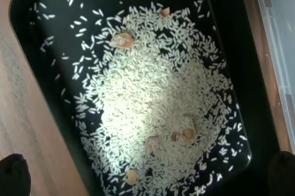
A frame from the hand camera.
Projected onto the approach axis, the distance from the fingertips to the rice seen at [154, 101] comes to 16.8 cm.
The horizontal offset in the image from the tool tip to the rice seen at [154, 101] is 0.7 cm to the right.
